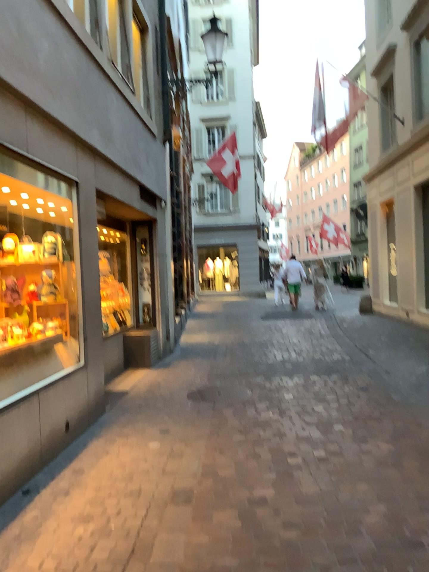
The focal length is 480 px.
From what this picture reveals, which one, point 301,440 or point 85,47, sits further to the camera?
point 85,47

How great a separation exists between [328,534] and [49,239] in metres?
3.10

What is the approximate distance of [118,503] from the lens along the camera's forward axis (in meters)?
2.75

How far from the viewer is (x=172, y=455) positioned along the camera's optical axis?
3.48 metres

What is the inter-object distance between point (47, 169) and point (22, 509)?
8.06 feet

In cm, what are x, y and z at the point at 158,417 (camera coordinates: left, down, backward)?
(51, 128, -439)

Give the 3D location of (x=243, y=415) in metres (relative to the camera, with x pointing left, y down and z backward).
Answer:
(-0.28, 1.25, -4.39)

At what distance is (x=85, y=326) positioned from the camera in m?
4.32

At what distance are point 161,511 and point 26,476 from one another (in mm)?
1007

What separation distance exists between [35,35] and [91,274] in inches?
78.5

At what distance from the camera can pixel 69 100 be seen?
388 cm

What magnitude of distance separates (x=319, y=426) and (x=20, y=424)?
2.33 m

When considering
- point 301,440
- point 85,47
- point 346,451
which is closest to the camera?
point 346,451

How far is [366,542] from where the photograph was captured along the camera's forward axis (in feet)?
7.54

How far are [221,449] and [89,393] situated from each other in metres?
1.40

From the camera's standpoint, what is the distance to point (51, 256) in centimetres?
414

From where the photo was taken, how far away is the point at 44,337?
3.75m

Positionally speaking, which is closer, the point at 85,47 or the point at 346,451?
the point at 346,451

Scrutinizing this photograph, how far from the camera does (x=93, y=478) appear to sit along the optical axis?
3.10 meters

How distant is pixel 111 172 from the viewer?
4902 mm

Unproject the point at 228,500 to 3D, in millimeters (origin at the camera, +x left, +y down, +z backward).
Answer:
(-83, 1282, -2762)

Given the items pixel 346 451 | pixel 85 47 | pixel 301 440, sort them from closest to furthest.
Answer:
1. pixel 346 451
2. pixel 301 440
3. pixel 85 47
